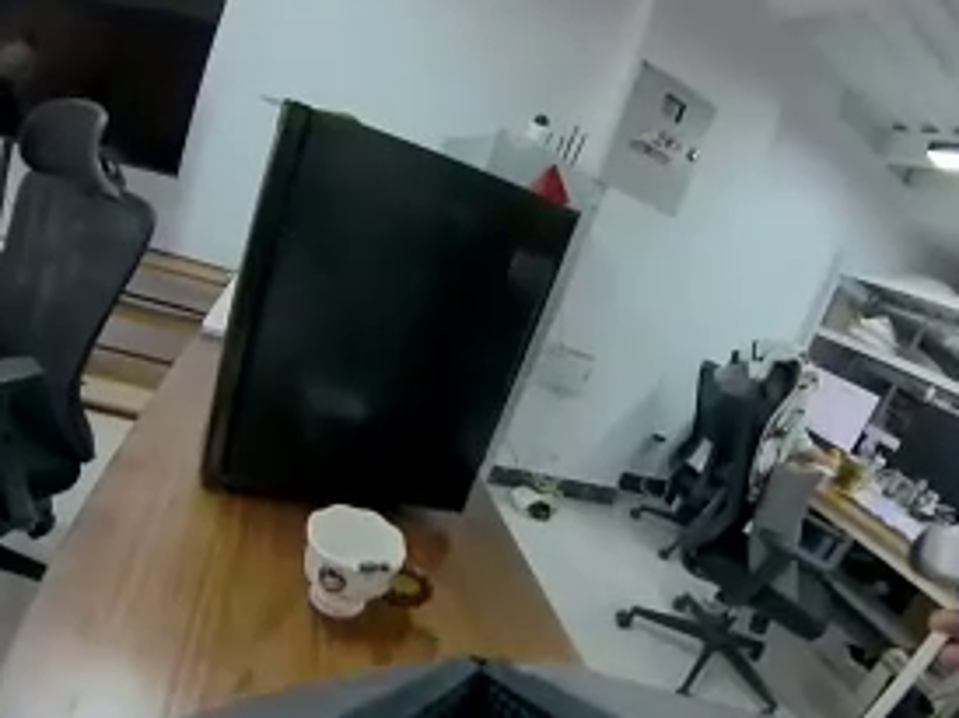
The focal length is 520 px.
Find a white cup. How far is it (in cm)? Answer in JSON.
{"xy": [369, 565], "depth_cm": 48.5}
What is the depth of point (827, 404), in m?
2.48
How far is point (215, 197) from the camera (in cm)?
196.6
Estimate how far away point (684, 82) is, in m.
2.11
